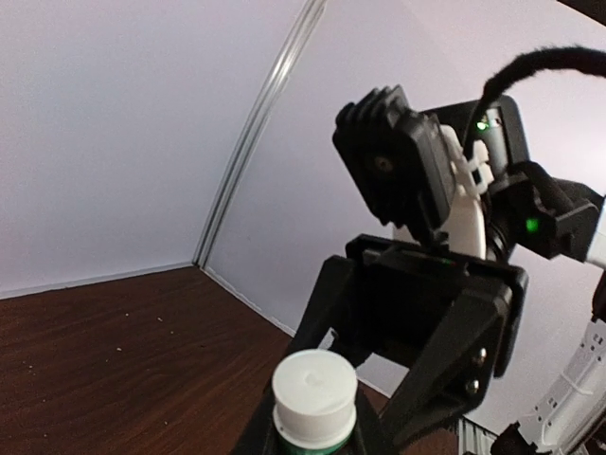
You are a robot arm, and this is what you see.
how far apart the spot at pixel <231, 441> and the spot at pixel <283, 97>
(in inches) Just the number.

27.4

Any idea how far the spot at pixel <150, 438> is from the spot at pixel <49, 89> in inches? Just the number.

18.3

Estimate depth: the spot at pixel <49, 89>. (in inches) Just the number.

11.9

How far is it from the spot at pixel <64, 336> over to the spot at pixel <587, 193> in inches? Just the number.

23.6

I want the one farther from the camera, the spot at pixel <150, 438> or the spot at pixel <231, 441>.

spot at pixel <231, 441>

